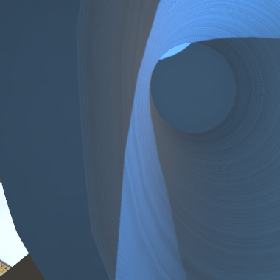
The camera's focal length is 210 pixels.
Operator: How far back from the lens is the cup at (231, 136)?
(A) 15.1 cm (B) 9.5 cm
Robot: (B) 9.5 cm
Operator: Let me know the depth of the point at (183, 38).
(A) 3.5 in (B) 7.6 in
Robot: (A) 3.5 in
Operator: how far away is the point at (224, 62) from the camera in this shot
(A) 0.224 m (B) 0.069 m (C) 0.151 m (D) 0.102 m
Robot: (D) 0.102 m
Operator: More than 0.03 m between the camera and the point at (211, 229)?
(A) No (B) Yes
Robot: (B) Yes
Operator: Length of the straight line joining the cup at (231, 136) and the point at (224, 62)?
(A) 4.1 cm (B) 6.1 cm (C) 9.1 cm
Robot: (A) 4.1 cm
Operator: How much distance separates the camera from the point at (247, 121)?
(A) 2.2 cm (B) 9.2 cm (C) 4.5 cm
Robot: (B) 9.2 cm
